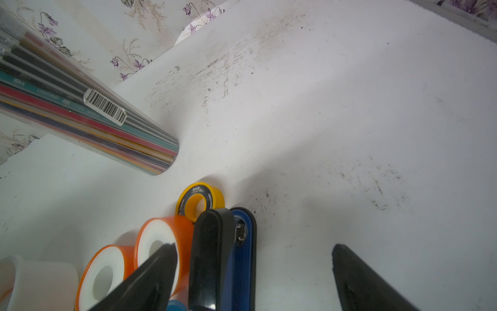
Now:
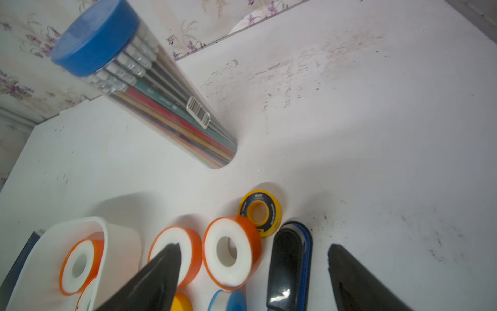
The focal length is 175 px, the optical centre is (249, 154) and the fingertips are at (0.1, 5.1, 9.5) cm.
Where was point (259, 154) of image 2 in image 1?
[200, 148]
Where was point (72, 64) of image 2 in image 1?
out of view
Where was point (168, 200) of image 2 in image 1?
[109, 221]
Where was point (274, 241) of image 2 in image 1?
[195, 228]
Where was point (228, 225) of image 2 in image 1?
[158, 226]
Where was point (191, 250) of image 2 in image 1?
[123, 267]
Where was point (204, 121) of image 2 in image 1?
[117, 117]
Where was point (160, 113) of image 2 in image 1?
[47, 109]
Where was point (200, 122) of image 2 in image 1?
[112, 119]
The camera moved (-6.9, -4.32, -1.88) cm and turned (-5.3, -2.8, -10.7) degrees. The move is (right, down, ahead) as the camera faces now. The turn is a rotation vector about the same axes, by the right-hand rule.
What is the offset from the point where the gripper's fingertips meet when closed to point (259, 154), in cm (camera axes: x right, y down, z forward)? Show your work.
Same point in image 1: (200, 148)
Lens distortion: small
With the camera's turn undone = (200, 148) rotated by (5.3, 2.8, 10.7) degrees = (212, 124)
Parallax in x = 212 - 259 = -47 px
Pixels from centre = 212 - 249 = -37 px
Depth = (focal length * move right - pixels from centre * move ahead) / parallax = (175 * (-6.9) - (-37) * (-1.88)) / (-47) = (-1207.5 - 69.56) / (-47) = -1277.06 / (-47) = 27.2 cm
Right of the camera = (x - centre x) * depth / focal length = (259 - 249) * 27.2 / 175 = 1.6 cm
Down from the camera = (y - centre y) * depth / focal length = (154 - 154) * 27.2 / 175 = 0.0 cm
From the fingertips = (right, down, depth) - fingertips = (1.6, 0.0, 27.2) - (0.1, 5.1, 9.5) = (1.5, -5.1, 17.7) cm
Between the fingers? no
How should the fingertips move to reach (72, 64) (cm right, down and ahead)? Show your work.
Same point in image 1: out of view, so can't triangulate
Estimated depth ~ 12.0 cm
Right of the camera ~ -12.3 cm
Down from the camera ~ -5.8 cm
From the fingertips = (right, down, depth) - fingertips = (-12.3, -5.8, 12.0) - (0.1, 5.1, 9.5) = (-12.4, -10.9, 2.5) cm
Between the fingers? no
